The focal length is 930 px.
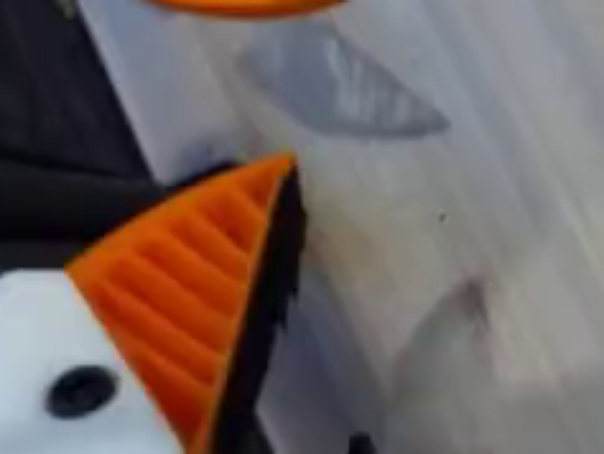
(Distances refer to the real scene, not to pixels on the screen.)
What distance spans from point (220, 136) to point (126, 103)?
0.05m

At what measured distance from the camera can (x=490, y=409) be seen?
1.365ft

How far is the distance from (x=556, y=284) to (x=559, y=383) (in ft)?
0.14

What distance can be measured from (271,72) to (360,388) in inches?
6.09

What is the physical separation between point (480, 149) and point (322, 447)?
0.15 metres

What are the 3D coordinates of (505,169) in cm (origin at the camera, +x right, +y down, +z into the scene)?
(9.2, -2.6, 41.9)

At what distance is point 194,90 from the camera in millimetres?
468

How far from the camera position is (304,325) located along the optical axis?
1.459 feet

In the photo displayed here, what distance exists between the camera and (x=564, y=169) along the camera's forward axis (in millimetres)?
410

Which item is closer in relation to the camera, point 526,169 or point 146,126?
point 526,169

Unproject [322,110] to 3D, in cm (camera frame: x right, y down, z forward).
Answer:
(1.0, -5.5, 44.8)

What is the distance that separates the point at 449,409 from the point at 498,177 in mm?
106

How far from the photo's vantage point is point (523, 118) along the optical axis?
417 mm

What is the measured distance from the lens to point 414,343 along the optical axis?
428 mm

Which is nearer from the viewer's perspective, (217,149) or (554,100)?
(554,100)

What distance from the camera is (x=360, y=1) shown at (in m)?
0.45

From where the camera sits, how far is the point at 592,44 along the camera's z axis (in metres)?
0.41

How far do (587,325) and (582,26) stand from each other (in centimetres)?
13.7

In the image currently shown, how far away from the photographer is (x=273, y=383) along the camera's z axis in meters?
0.45

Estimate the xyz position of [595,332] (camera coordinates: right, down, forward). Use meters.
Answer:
(0.129, 0.048, 0.403)
